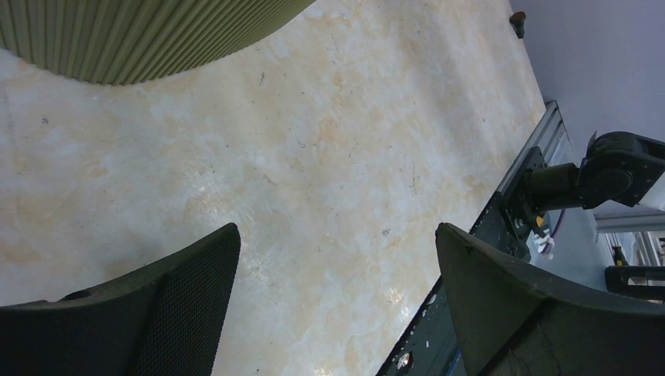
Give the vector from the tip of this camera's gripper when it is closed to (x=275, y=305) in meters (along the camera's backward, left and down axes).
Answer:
(-0.061, 0.039, 0.054)

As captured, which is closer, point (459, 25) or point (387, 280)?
point (387, 280)

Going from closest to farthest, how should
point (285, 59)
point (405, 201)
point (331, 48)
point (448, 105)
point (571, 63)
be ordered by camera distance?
point (285, 59), point (331, 48), point (405, 201), point (448, 105), point (571, 63)

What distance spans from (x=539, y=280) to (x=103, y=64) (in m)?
0.19

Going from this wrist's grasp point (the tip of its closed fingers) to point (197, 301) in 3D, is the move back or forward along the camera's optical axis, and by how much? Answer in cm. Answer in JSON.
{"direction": "back", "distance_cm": 4.5}

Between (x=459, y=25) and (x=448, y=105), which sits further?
(x=459, y=25)

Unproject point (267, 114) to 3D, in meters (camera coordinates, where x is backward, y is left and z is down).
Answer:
(-0.227, 0.048, -0.049)

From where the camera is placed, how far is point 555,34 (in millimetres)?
634

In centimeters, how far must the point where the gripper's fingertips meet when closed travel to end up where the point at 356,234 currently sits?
11.9

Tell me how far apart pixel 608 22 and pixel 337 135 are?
2.033ft

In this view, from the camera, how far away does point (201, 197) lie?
0.623ft

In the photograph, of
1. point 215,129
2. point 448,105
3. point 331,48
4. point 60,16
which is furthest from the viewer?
point 448,105

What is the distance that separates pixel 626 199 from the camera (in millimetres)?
403

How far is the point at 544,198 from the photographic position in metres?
0.47

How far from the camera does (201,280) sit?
0.11 m

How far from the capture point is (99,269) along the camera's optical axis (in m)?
0.15

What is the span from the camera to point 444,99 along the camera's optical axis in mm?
393

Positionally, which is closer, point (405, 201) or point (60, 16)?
point (60, 16)

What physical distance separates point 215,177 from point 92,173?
59 millimetres

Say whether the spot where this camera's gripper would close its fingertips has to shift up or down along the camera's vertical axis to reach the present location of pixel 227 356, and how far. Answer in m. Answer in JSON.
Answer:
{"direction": "down", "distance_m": 0.074}

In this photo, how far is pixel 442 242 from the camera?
14.0cm

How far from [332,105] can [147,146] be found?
0.463 feet

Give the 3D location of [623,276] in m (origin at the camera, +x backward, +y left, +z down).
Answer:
(-0.707, -0.602, 0.188)

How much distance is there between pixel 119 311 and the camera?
6.8cm

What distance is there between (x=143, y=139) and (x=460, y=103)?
0.36m

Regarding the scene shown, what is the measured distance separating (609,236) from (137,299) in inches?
40.02

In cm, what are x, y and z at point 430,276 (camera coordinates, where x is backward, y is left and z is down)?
(-32.0, -8.7, 8.4)
